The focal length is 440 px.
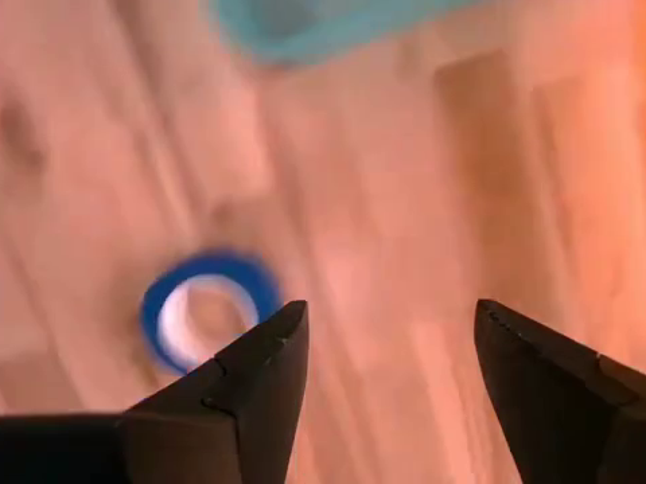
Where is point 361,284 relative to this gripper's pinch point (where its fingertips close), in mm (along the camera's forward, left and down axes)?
(118, -2, 3)

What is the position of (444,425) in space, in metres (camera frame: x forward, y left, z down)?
(0.239, -0.069, 0.103)

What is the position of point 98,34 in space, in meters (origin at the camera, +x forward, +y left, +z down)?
(0.209, 0.104, -0.097)

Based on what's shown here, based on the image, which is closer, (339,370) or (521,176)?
(521,176)

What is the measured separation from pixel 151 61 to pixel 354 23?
0.097 m

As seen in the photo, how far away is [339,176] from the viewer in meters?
0.216

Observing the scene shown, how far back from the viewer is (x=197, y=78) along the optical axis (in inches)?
8.31

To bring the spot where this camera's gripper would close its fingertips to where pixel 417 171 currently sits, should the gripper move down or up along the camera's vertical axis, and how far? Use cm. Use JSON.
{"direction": "up", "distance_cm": 5.4}

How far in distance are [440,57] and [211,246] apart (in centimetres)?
14.6

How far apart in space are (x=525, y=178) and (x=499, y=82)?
4.8 cm

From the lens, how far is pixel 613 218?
213 mm

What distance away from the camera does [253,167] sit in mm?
217

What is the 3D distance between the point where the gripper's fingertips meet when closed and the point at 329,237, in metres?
0.117

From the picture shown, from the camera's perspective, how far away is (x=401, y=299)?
8.90 inches

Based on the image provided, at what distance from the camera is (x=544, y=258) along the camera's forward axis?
8.60 inches

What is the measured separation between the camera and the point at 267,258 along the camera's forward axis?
22.5cm

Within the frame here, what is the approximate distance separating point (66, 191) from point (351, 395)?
180 millimetres

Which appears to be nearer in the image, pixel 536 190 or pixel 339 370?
pixel 536 190

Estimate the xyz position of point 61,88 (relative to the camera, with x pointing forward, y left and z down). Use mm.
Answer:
(215, 124, -73)

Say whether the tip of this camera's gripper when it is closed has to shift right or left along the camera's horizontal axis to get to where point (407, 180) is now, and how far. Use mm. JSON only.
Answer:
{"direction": "right", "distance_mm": 24}

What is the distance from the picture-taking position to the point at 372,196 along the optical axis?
8.54 inches

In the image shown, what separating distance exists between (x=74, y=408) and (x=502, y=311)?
9.57 inches

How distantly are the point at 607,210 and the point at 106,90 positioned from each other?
25.5 centimetres

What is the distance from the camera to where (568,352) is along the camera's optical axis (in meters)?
0.072
